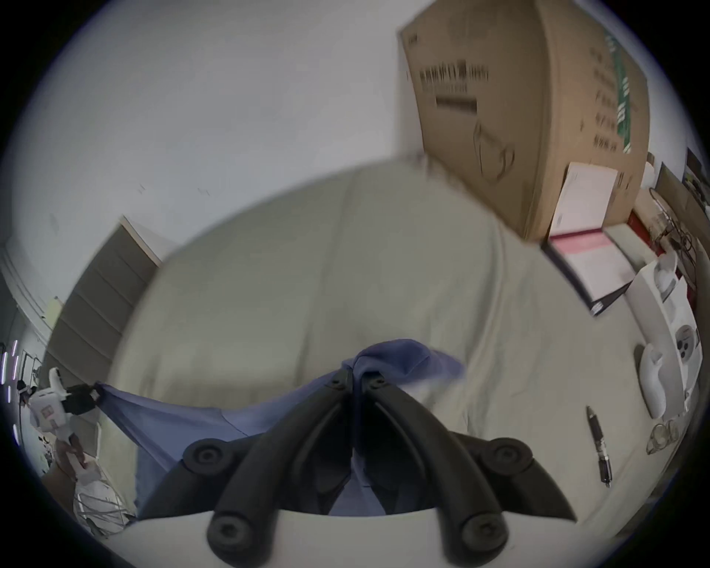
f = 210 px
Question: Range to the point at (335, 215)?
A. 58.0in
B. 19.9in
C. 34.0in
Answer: B.

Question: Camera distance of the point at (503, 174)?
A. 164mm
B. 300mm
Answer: B.

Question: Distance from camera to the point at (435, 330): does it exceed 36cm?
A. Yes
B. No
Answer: B.

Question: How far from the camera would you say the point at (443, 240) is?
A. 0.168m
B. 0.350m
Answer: B.

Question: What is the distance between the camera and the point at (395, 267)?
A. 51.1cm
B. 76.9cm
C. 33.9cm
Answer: C.

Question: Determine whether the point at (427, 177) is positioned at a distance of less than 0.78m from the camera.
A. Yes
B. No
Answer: A.

